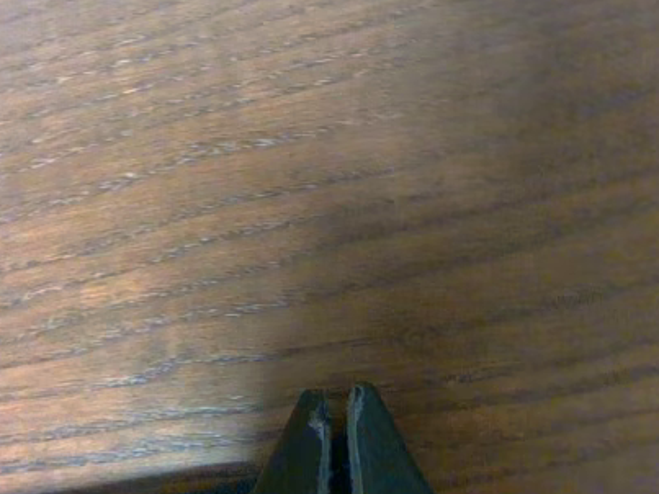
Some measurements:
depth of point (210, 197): 11.2 centimeters.
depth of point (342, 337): 10.4 centimeters.
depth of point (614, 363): 9.7 centimeters.
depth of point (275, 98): 11.3 centimeters.
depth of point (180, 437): 10.5 centimeters.
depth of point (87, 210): 11.5 centimeters.
